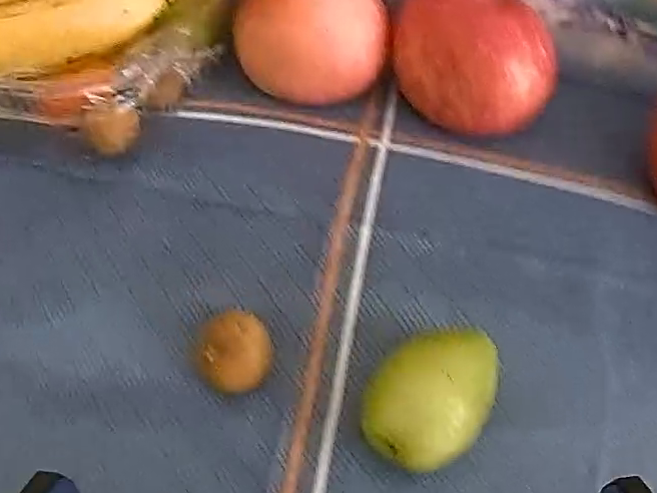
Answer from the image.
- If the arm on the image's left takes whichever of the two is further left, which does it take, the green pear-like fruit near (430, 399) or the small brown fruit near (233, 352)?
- The small brown fruit.
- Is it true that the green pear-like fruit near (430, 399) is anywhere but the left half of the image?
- Yes.
